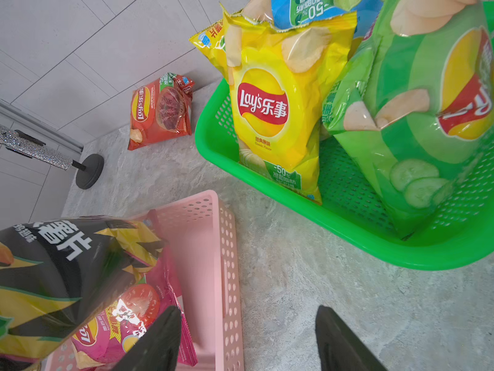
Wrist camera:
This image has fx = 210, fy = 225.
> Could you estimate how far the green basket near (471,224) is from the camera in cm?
approx. 16.8 centimeters
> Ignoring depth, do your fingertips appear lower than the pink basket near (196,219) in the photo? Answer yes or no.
yes
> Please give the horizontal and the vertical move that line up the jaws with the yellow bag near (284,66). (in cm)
3.3 centimeters right and 10.2 centimeters up
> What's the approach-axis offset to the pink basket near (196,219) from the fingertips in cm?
approx. 26.5 centimeters
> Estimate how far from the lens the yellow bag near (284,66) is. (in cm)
approx. 20.3 centimeters
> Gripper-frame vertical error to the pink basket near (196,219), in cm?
12.4 centimeters down
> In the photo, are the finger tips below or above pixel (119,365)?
above
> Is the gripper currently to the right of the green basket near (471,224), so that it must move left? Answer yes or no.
no
